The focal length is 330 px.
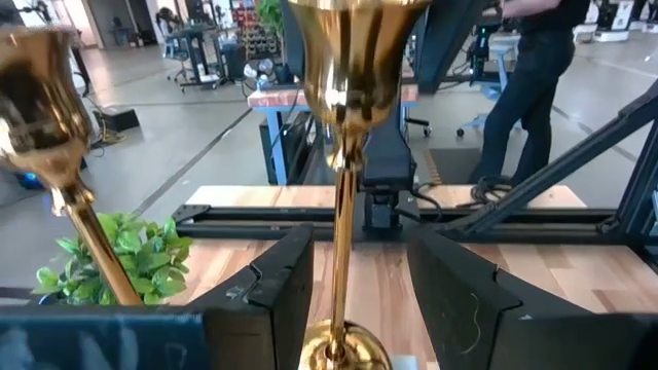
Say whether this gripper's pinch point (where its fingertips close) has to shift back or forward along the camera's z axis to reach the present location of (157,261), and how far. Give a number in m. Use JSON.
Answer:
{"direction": "forward", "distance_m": 0.247}

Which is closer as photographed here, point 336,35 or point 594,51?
point 336,35

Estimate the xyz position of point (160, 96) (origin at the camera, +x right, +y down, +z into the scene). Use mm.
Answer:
(-2512, -1360, 4877)

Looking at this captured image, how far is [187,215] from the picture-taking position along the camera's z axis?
0.61 meters

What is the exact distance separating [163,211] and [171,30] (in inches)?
138.71

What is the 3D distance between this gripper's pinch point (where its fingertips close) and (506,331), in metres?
0.06

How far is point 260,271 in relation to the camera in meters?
0.07

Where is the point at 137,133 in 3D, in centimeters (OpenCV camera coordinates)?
(-219.7, -62.5, 374.3)

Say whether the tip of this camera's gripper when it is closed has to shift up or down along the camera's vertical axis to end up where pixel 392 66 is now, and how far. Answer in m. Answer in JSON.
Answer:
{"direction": "up", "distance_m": 0.046}

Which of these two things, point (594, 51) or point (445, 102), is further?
point (594, 51)

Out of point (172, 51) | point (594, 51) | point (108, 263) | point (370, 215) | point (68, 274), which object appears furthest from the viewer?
point (594, 51)

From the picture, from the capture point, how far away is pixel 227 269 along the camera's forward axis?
507mm

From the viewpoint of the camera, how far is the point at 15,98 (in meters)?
0.07

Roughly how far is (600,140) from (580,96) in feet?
13.00

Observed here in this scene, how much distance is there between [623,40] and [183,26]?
19.879 feet

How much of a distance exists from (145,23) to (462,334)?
6363 millimetres

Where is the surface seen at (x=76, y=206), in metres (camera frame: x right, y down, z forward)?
(-0.071, 0.005, 0.091)

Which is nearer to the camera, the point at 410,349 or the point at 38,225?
the point at 410,349

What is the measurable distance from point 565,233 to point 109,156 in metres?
3.70

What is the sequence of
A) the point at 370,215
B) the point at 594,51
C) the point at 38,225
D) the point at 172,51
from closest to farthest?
the point at 370,215 → the point at 38,225 → the point at 172,51 → the point at 594,51

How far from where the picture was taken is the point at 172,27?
182.87 inches

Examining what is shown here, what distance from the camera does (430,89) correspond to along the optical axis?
0.257ft

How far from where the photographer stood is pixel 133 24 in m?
5.05

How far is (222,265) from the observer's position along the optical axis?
51.7cm

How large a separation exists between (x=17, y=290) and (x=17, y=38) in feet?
7.55

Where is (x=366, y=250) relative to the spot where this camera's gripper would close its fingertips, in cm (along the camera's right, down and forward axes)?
(4.5, 7.9, 41.7)

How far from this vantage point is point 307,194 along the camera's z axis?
68.6 centimetres
